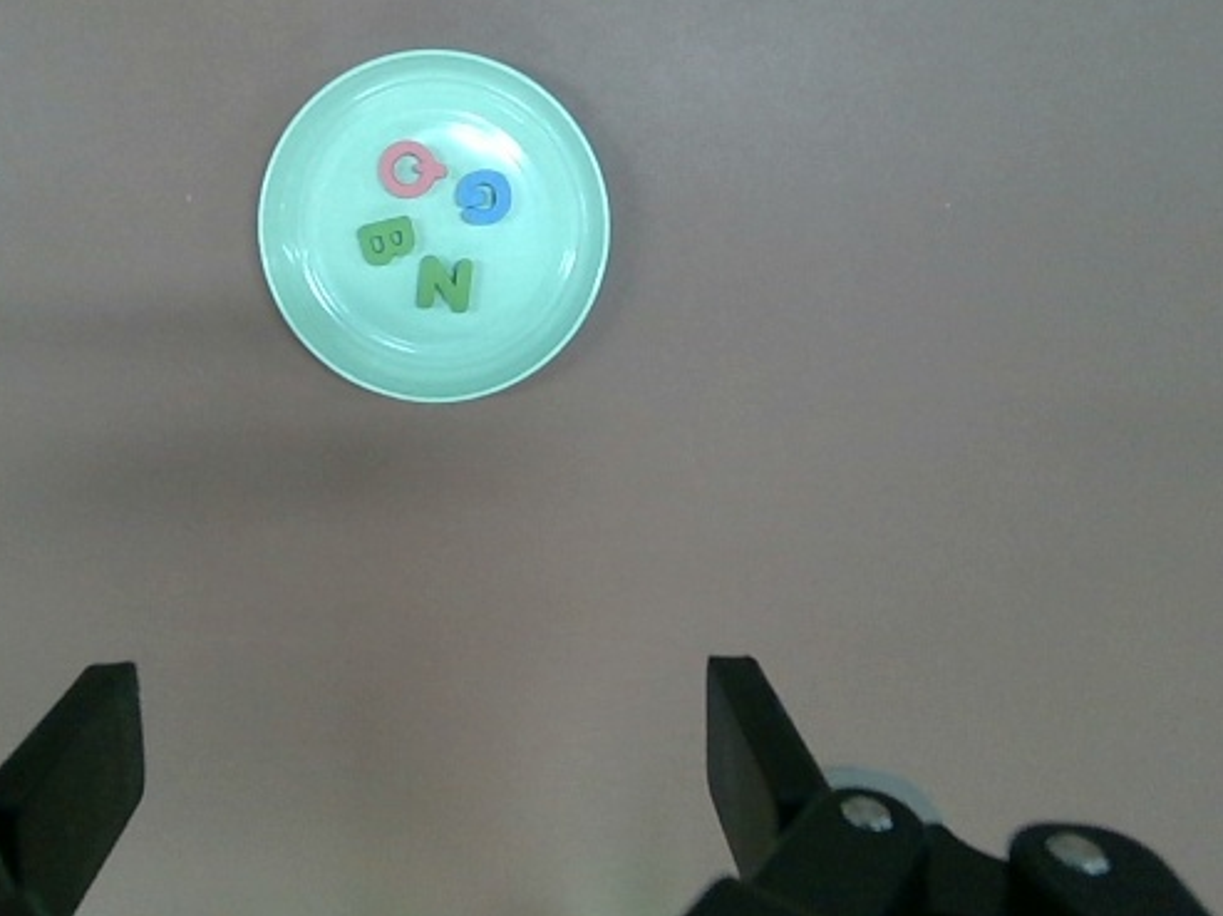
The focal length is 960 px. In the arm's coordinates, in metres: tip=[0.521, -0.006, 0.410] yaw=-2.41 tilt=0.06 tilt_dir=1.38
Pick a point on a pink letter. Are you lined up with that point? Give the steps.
Pink letter: pixel (405, 167)
Where the gripper would land: (493, 323)
Gap right in the image ≈ -0.050 m
Gap up in the image ≈ 0.092 m
Image right, in the arm's axes = (cos(yaw), sin(yaw)) = (cos(-2.41), sin(-2.41)) = (-0.744, -0.668)
Image up, in the arm's axes = (-sin(yaw), cos(yaw)) = (0.668, -0.744)
Move = gap right × image right + gap up × image up = -0.050 × (-0.744, -0.668) + 0.092 × (0.668, -0.744) = (0.099, -0.035) m
New position = tip + move = (0.521, -0.006) + (0.099, -0.035) = (0.620, -0.041) m
Distance to move = √(0.099² + (-0.035)²) = 0.105 m
Lined up (within 0.02 m)? 0.105 ≥ 0.02, so no
